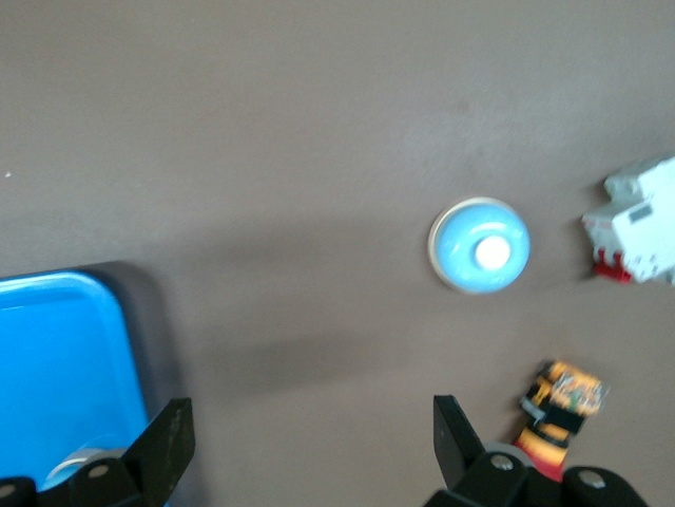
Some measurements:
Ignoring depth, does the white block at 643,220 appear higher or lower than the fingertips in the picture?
higher

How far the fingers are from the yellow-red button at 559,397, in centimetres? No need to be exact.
20

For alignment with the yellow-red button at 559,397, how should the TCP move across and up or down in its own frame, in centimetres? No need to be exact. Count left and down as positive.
[-16, 5]

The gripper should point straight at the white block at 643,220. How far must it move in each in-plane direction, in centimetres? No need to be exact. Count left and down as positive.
[-20, -7]

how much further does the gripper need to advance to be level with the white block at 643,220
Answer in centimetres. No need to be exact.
9

